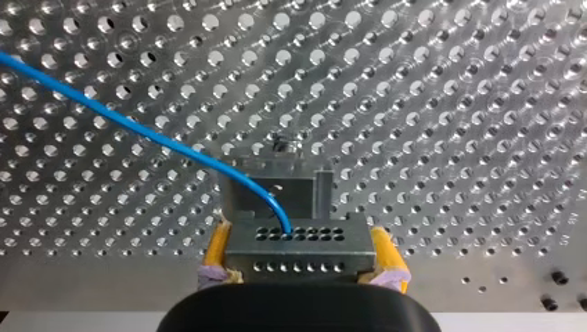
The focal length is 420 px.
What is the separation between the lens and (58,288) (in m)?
0.35

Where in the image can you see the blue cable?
(137, 127)

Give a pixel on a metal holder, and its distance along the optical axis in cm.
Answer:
(277, 190), 15.2 cm

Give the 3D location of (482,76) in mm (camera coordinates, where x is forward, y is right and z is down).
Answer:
(247, 110, -60)

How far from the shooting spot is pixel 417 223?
0.30 m

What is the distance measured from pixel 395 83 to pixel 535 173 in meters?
0.12

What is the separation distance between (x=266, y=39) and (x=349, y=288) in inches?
7.48

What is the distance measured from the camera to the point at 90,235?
31.9 cm

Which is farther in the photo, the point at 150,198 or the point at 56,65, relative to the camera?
the point at 150,198

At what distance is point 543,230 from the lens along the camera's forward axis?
0.30 m

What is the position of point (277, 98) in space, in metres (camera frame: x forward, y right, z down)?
(0.257, -0.011, -0.049)

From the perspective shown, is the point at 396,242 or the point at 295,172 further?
the point at 396,242

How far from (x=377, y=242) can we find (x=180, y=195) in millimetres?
204

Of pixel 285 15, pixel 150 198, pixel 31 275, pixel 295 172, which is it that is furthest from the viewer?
pixel 31 275

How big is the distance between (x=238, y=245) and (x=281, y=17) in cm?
15.9

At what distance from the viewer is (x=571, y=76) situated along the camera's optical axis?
0.805ft

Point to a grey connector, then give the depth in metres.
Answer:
[312, 249], 0.114 metres

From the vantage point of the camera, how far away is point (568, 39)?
9.22 inches

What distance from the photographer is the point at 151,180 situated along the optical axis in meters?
0.29

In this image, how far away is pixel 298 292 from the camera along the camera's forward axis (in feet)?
0.27
